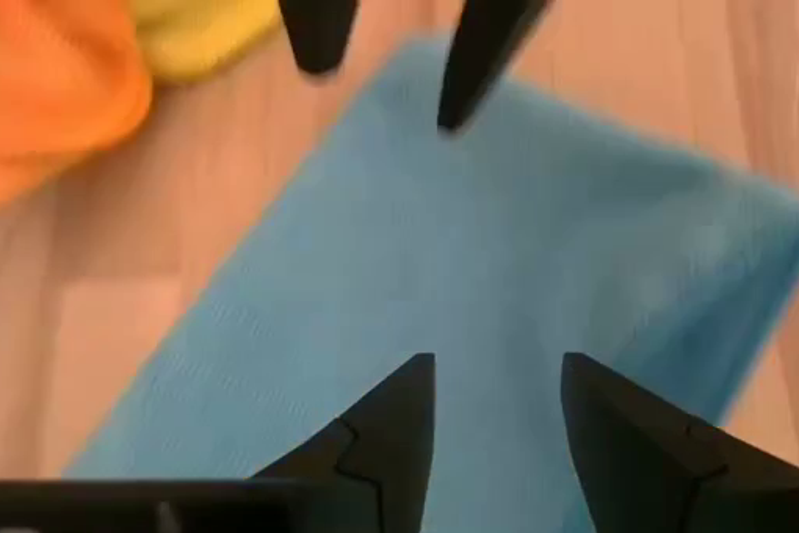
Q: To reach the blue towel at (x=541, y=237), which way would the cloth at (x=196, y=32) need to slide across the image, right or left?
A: Right
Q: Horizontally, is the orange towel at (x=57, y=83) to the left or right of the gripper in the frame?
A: Left
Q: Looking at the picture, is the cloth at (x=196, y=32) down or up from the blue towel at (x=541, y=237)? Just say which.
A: Up
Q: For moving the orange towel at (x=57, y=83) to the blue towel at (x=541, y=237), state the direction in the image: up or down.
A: Down
